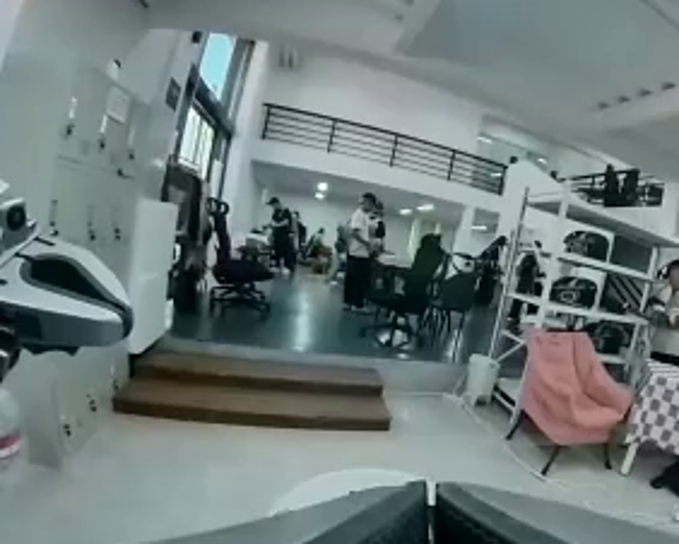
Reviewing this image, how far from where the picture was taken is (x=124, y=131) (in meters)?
2.169

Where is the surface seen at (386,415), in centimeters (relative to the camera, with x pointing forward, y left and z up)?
(263.0, -33.2, -109.2)

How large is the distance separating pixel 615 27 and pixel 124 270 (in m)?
3.795

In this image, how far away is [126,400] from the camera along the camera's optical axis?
2387 mm

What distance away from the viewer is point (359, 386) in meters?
2.912

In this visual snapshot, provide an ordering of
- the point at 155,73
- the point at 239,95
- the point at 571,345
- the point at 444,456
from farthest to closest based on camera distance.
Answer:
1. the point at 239,95
2. the point at 155,73
3. the point at 571,345
4. the point at 444,456

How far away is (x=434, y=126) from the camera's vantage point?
6333 mm

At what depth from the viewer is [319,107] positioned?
6603 millimetres

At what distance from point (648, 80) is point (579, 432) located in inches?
117.89

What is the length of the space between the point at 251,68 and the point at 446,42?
18.540 feet

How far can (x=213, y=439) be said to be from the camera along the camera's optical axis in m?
2.257

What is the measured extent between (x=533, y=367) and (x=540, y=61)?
260.1 cm

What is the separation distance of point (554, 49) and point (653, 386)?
274.9cm

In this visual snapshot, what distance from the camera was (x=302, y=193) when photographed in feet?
23.009

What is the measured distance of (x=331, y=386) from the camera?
113.28 inches

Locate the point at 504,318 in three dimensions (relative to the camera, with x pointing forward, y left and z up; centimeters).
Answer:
(330.4, -161.2, -45.2)

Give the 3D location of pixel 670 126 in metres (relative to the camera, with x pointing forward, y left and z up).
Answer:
(2.635, -3.220, 1.614)

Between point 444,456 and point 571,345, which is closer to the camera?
point 444,456

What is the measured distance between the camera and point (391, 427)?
8.716 feet

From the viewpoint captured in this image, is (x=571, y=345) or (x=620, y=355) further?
(x=620, y=355)

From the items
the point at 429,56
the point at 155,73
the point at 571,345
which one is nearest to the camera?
the point at 571,345

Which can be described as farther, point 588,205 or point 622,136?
point 622,136

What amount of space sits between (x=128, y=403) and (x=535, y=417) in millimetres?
2911
